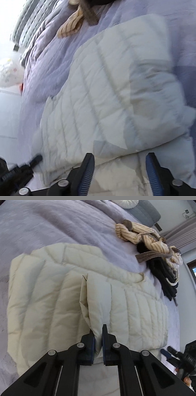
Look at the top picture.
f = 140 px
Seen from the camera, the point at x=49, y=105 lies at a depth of 39 centimeters.
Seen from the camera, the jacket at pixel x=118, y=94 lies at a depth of 15 centimeters.
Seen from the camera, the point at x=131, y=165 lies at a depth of 12 centimeters.
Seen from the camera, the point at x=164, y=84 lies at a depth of 12 centimeters.
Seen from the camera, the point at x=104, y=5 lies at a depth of 34 centimeters.
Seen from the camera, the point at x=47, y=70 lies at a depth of 64 centimeters.
